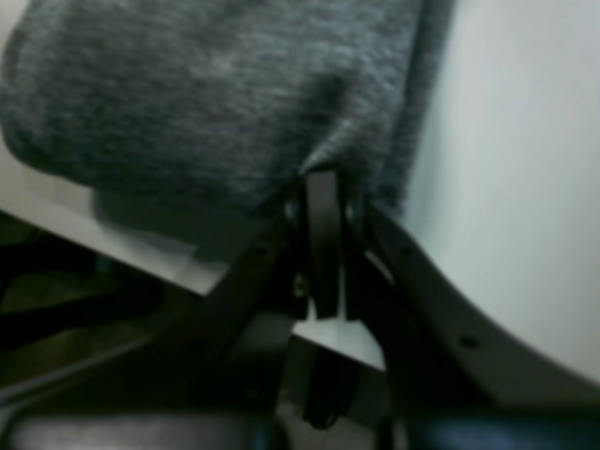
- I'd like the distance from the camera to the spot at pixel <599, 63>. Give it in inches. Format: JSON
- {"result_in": 4.2}
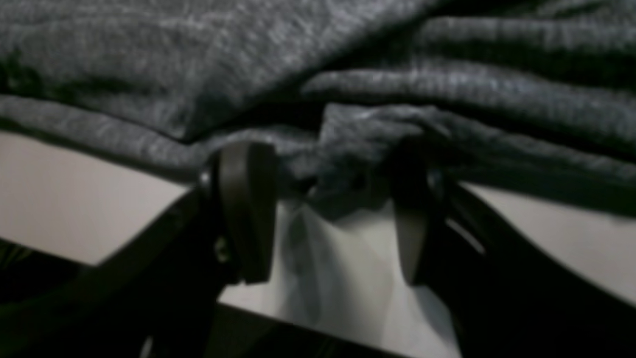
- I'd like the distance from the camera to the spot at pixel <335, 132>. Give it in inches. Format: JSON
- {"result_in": 3.8}
